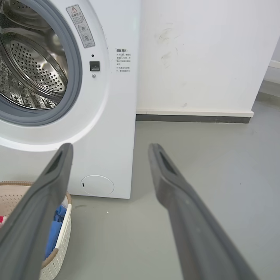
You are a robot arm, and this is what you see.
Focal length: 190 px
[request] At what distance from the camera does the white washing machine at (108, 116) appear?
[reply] That's 48.2 cm.
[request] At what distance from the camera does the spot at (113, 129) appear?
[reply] That's 50.5 cm.
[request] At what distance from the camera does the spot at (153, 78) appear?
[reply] That's 104.7 cm.
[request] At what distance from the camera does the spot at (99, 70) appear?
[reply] That's 42.9 cm.
